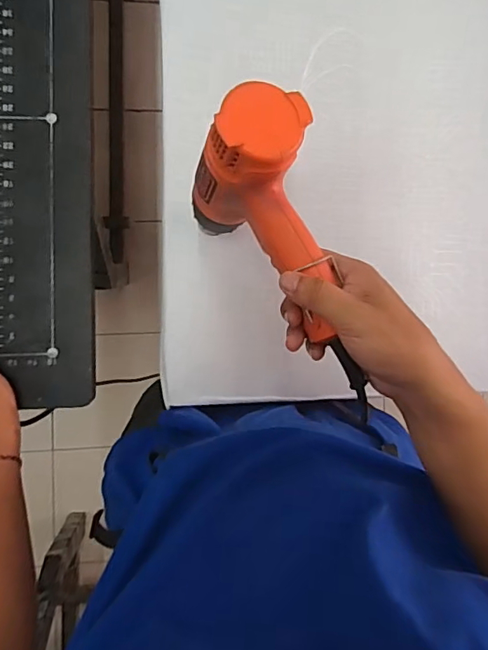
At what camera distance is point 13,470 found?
507 mm

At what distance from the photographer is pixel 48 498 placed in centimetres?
149.4

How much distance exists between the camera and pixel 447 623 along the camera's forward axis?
0.847 feet

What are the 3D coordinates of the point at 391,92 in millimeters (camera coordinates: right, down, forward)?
(170, -267, 529)

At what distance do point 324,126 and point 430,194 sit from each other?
14.6 centimetres

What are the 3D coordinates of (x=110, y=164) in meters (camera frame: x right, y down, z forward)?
(-0.356, -0.439, 1.331)

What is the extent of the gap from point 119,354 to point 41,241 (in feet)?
2.99

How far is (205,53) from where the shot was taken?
0.53 m

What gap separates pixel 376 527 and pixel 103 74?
1343mm

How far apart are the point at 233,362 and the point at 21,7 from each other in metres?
0.45

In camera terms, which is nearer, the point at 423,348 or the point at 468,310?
the point at 423,348

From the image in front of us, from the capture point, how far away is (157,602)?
31.2 centimetres

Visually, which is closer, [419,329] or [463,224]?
[419,329]

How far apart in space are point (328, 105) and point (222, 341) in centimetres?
29.3

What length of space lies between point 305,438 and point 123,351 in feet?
3.62

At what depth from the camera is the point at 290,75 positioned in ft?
1.73

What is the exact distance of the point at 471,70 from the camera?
0.53 meters

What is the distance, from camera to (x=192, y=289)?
556 mm

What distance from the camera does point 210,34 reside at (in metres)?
0.53

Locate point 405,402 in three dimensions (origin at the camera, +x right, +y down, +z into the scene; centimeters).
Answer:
(11.3, 5.2, 34.6)

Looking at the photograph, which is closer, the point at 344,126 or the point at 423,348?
the point at 423,348
